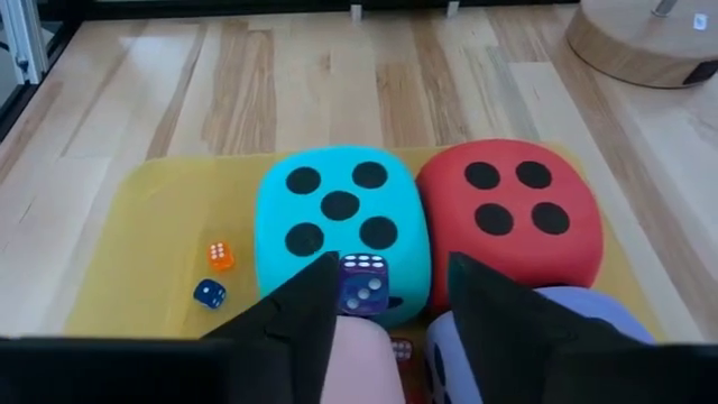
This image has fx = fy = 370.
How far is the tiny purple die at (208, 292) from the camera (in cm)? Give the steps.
Physical size ≈ 1.8 cm
Edge pixels: (196, 286), (223, 300)
Size in the image = √((223 − 196)² + (300 − 286)²) = 30 px
Distance from the camera = focal length × physical size ÷ size in the image = 370 × 1.8 ÷ 30 = 22.2 cm
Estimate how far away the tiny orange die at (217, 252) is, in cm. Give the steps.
Physical size ≈ 1.9 cm
Edge pixels: (213, 242), (226, 269)
Size in the image = √((226 − 213)² + (269 − 242)²) = 30 px
Distance from the camera = focal length × physical size ÷ size in the image = 370 × 1.9 ÷ 30 = 23.4 cm
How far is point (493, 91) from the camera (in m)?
0.336
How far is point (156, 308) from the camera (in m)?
0.223
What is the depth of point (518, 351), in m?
0.067
